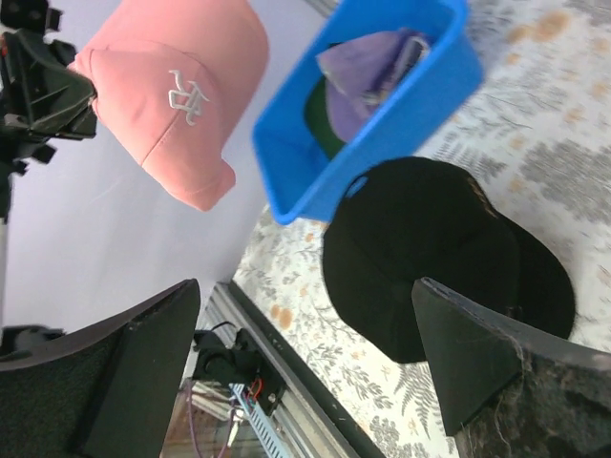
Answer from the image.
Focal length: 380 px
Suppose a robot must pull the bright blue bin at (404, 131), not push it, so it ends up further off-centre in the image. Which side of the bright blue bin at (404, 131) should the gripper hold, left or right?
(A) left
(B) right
B
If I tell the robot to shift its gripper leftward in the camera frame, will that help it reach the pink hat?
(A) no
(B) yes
B
